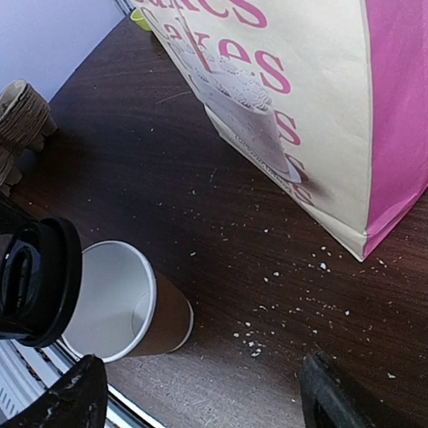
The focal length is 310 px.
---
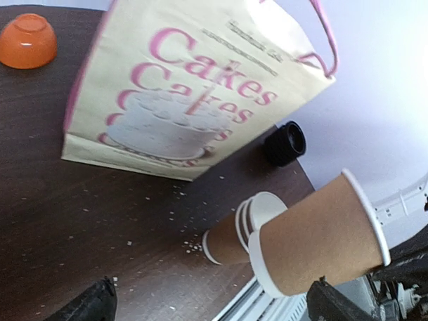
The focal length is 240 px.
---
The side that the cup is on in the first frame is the left.
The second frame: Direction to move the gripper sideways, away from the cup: left.
